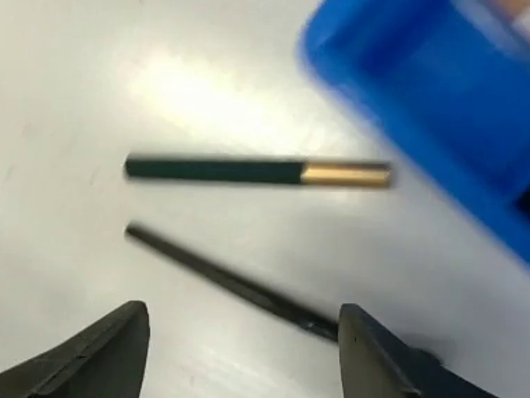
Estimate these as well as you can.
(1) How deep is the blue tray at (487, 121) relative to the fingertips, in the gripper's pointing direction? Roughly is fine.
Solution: About 12 cm.
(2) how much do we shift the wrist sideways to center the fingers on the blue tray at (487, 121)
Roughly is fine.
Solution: For the blue tray at (487, 121): 11 cm right.
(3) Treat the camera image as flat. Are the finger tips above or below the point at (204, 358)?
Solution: In the camera image, the finger tips are above the point at (204, 358).
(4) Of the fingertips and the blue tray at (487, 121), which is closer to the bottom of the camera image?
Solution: The fingertips are closer to the bottom edge than the blue tray at (487, 121).
